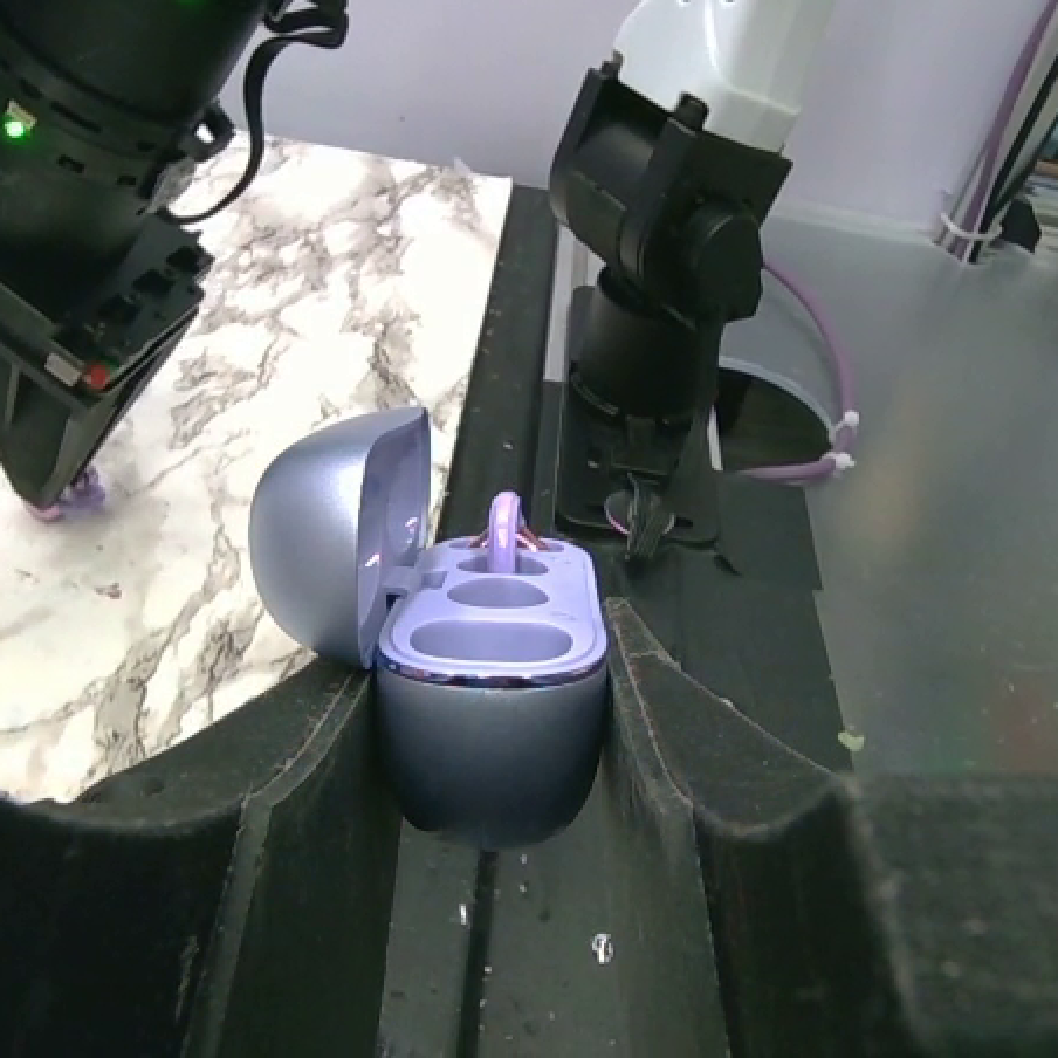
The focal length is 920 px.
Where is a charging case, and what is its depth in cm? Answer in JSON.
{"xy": [492, 670], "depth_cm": 9.7}
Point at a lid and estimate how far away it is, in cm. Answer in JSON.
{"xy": [340, 506], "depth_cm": 9.7}
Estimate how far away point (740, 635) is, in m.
0.354
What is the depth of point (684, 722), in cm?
9.3
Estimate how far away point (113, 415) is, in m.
0.304
